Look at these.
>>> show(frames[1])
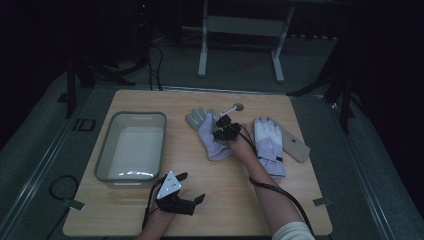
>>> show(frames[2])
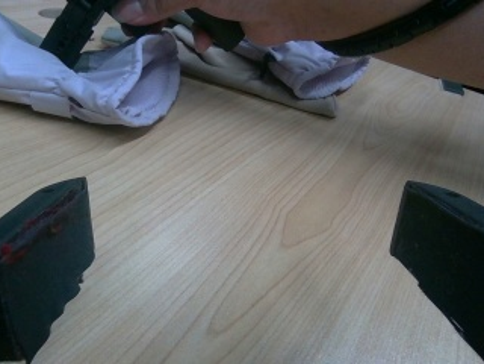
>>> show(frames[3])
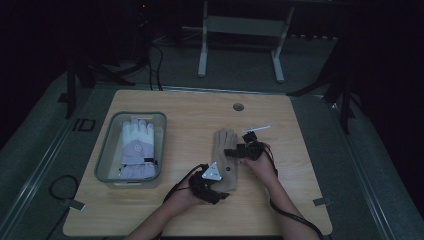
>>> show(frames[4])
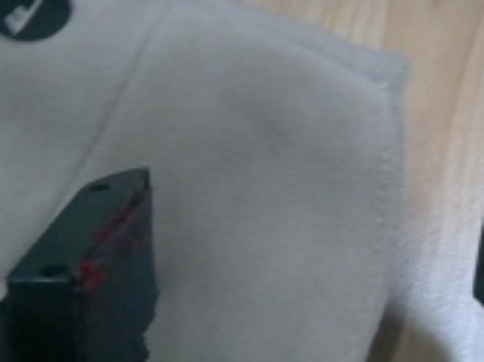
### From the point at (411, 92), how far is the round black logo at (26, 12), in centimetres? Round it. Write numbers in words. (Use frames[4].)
nine centimetres

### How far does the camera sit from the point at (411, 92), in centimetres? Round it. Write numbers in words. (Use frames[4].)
fourteen centimetres

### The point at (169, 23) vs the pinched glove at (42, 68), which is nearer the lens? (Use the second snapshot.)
the pinched glove at (42, 68)

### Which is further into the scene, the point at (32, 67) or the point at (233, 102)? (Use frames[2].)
the point at (233, 102)

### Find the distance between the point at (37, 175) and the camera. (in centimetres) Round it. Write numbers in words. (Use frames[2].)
seventeen centimetres

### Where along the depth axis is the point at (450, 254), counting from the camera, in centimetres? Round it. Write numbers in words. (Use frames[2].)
eight centimetres

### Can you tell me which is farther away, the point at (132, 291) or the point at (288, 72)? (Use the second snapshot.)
the point at (288, 72)

